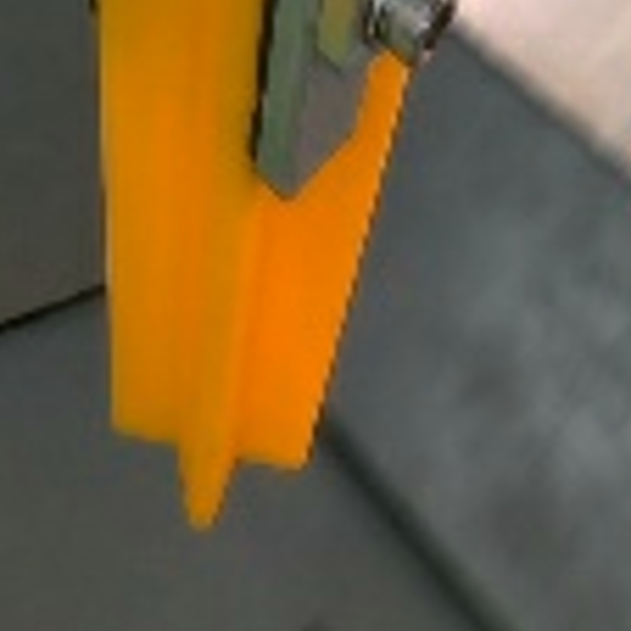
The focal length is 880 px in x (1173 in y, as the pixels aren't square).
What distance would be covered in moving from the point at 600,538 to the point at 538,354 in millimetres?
80

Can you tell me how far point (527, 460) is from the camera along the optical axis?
0.511 m

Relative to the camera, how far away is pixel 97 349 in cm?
49.8

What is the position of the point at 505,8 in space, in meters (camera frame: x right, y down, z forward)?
(0.134, -0.167, 0.652)

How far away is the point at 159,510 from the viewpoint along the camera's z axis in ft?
1.473

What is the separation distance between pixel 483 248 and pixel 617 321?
0.077m

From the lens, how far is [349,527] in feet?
1.646

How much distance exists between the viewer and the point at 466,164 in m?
0.562

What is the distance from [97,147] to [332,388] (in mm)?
178

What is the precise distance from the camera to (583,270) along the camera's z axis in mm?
536

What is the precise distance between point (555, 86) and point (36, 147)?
368mm

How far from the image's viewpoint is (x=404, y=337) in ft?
1.771

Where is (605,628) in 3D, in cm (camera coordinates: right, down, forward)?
(14.3, 11.7, 48.4)

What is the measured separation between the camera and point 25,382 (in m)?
0.458

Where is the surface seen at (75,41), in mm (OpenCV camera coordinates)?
(-143, -123, 504)

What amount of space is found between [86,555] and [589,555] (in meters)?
0.261

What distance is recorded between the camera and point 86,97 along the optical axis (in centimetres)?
51.1

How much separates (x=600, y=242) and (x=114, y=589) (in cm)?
31.4
